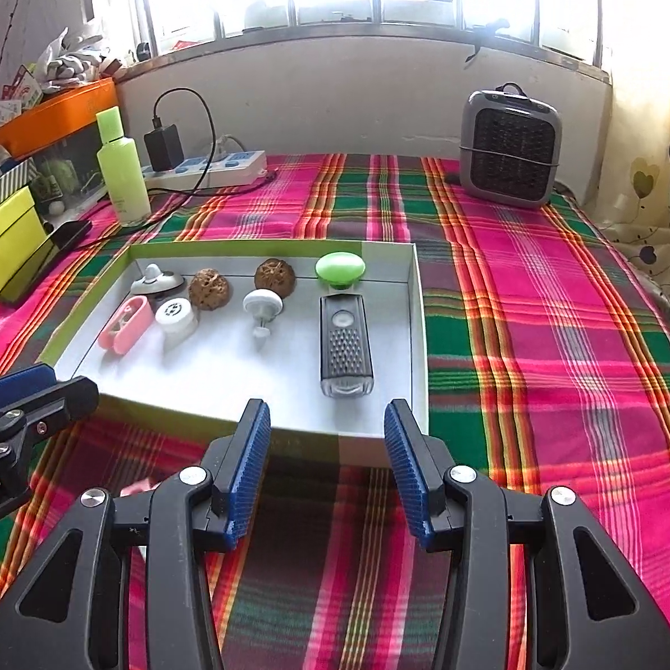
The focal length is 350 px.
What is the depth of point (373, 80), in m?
0.47
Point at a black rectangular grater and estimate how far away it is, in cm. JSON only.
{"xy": [346, 365], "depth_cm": 17.6}
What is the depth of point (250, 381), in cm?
20.1
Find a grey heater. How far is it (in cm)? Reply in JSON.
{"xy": [509, 134], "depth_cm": 29.2}
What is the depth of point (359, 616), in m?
0.11
